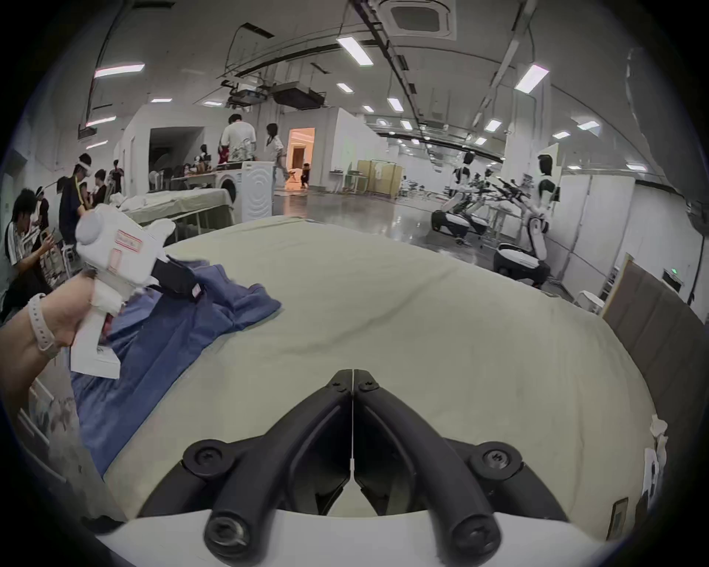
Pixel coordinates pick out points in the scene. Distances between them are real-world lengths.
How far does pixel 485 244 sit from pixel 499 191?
1.45 metres

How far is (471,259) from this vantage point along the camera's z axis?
2.50 metres

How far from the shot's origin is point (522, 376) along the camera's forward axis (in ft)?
1.00

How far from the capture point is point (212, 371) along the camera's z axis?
253 mm

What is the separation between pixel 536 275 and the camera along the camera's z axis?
173.4 cm

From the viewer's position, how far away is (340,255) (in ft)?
2.31

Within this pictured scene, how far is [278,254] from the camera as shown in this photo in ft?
2.16

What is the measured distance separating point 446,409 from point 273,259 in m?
0.59

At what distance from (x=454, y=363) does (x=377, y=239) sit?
0.70 m

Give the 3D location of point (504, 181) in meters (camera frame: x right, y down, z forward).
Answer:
(1.527, -1.042, 1.615)

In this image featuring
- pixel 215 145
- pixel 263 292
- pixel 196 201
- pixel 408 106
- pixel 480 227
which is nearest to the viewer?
pixel 263 292

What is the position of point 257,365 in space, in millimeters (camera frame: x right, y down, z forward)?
(-148, 125, 285)

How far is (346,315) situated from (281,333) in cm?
13.8

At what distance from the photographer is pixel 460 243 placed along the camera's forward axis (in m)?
3.05

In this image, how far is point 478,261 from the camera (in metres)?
2.45

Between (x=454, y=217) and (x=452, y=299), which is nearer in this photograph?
(x=452, y=299)

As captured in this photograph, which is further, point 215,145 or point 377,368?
point 215,145

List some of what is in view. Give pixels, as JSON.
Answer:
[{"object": "white strap", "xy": [40, 326]}]
